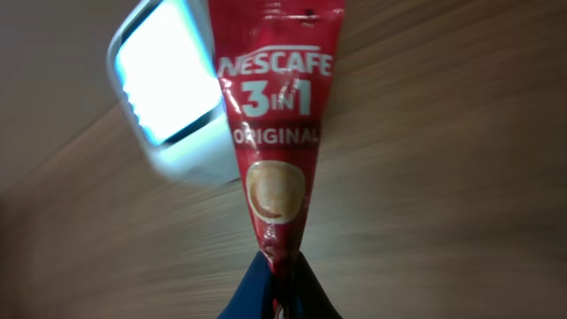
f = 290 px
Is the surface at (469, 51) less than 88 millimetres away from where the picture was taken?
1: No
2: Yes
1
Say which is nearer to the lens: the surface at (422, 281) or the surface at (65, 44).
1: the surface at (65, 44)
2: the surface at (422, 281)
2
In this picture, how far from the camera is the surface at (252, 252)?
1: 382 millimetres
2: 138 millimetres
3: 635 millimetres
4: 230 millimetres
4
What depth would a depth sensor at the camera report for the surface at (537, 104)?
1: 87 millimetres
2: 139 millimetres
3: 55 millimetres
2
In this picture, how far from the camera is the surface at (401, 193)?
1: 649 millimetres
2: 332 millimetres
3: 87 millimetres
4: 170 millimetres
4
